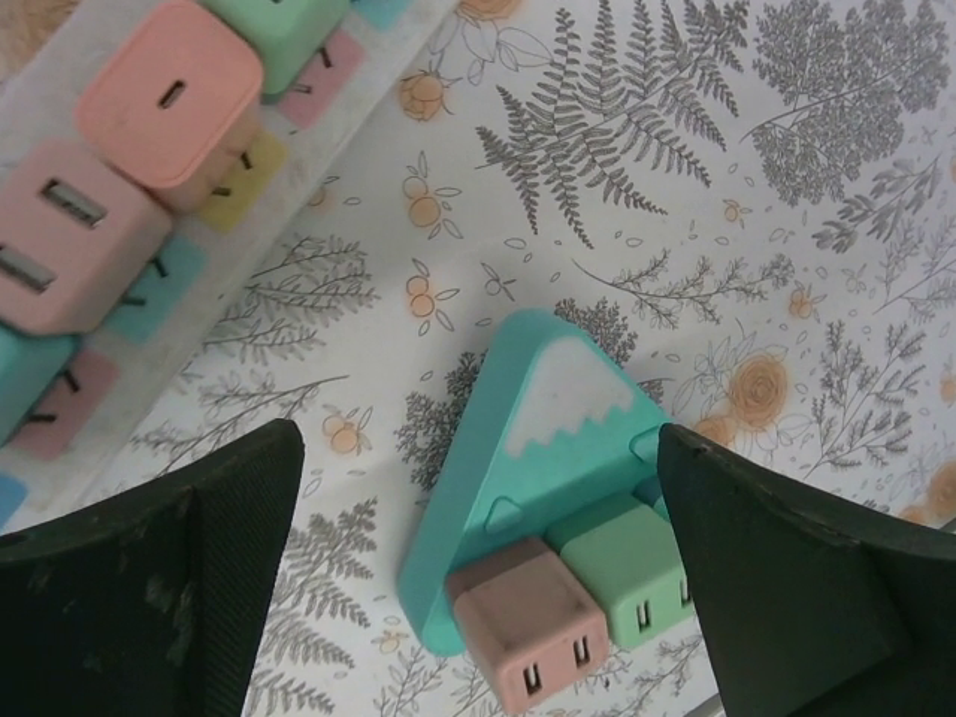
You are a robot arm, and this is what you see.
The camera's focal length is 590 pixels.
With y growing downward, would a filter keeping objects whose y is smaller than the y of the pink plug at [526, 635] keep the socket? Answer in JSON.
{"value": "yes"}
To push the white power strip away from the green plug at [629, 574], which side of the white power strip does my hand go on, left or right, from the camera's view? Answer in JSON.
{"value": "right"}
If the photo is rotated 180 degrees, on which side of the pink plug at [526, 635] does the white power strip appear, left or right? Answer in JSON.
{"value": "right"}
